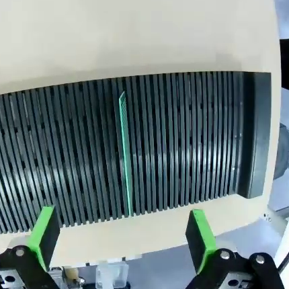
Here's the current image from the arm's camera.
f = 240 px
(1) Estimate depth: the rack near (38, 154). Give it in millimeters. Tell me briefly.
Solution: Roughly 254 millimetres from the viewpoint.
(2) Estimate depth: pixel (182, 226). Give it in millimeters. Tell me briefly.
Solution: Roughly 364 millimetres from the viewpoint.
(3) Estimate depth: pixel (202, 97). Give it in millimeters. Tell me briefly.
Solution: Roughly 289 millimetres from the viewpoint.
(4) Estimate depth: pixel (115, 186). Give it in millimeters. Tell me briefly.
Solution: Roughly 292 millimetres from the viewpoint.
